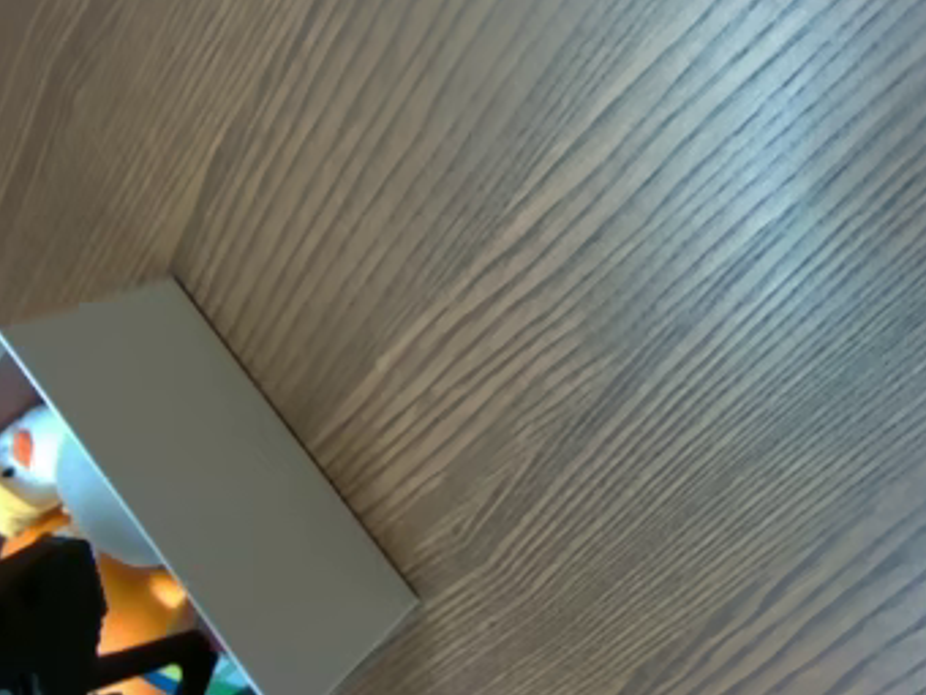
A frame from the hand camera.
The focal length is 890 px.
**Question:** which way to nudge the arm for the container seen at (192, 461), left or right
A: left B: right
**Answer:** A

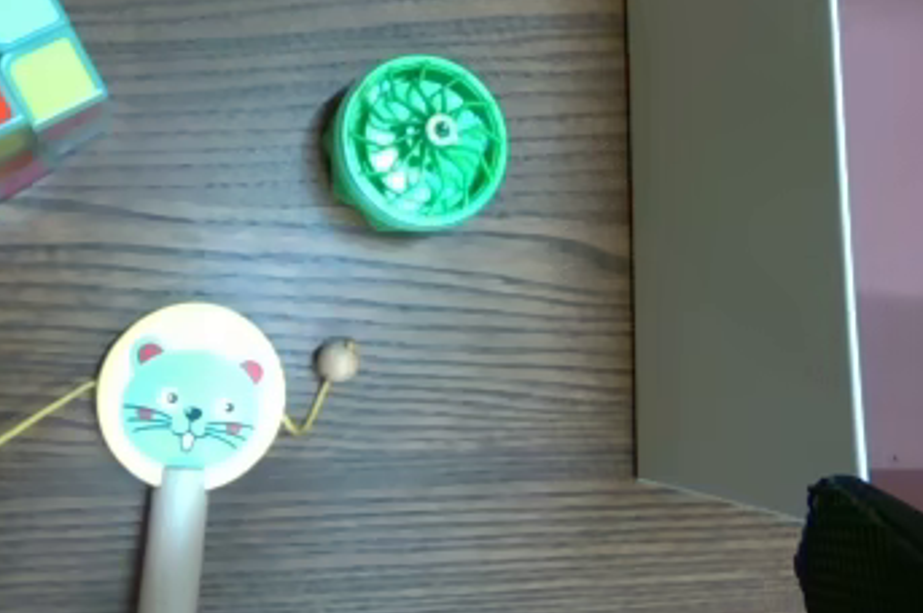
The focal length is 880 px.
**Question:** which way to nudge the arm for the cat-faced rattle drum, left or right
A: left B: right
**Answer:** A

